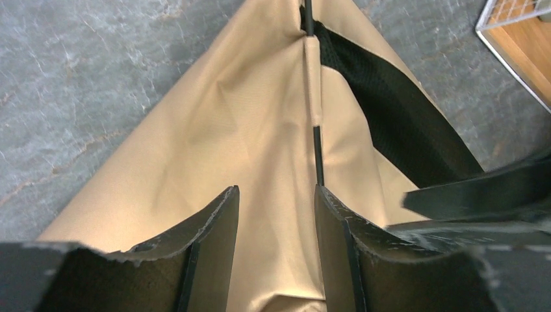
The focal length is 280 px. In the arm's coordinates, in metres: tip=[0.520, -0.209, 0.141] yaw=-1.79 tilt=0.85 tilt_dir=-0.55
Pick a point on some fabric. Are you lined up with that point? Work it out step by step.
Fabric: pixel (223, 136)
Spot straight below the gripper: (231, 165)
Offset right in the picture: about -0.008 m
Offset up in the picture: about 0.028 m
Picture right, in the arm's axes = (cos(yaw), sin(yaw)) = (cos(-1.79), sin(-1.79)) = (-0.217, -0.976)
Picture up, in the arm's axes = (-sin(yaw), cos(yaw)) = (0.976, -0.217)
Move = offset right * picture right + offset up * picture up = -0.008 * (-0.217, -0.976) + 0.028 * (0.976, -0.217) = (0.029, 0.002) m
New position = tip + move = (0.520, -0.209) + (0.029, 0.002) = (0.549, -0.207) m
Distance to move = sqrt(0.029^2 + 0.002^2) = 0.029 m
Lined up (within 0.02 m)? 0.029 >= 0.02, so no
